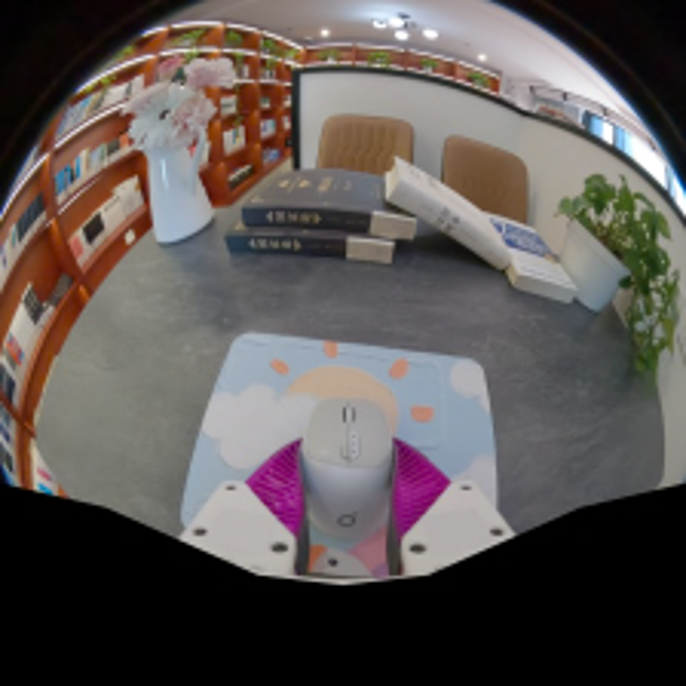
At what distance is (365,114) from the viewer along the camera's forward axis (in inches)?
34.73

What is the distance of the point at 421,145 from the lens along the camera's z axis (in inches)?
38.37

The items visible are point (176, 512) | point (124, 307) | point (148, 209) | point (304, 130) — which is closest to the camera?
point (176, 512)

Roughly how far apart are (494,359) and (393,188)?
235 millimetres

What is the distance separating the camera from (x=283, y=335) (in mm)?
267

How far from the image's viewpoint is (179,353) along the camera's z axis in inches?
9.77

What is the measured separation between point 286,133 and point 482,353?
4.290m

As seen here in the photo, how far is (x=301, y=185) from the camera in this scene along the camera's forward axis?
0.360 m

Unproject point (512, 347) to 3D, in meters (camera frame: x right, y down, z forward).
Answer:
(0.197, 0.006, 0.267)

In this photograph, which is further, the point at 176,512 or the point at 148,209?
the point at 148,209

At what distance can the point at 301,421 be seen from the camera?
0.211 meters

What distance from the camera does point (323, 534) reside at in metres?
0.156

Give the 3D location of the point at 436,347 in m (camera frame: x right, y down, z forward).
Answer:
(0.095, 0.005, 0.264)

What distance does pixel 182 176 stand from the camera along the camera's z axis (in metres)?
0.317

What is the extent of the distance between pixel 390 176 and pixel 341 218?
0.402ft

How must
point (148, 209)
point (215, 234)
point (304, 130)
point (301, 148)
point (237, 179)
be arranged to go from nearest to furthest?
point (215, 234) → point (304, 130) → point (301, 148) → point (148, 209) → point (237, 179)

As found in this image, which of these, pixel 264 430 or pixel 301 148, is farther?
pixel 301 148

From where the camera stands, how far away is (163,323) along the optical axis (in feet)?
0.898

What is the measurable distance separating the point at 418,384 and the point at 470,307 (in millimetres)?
136

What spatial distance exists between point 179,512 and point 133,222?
1.624 meters

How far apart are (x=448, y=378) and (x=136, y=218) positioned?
5.618ft

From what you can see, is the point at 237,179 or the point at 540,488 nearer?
the point at 540,488

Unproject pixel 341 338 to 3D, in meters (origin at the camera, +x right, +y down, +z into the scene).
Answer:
(-0.002, -0.004, 0.267)
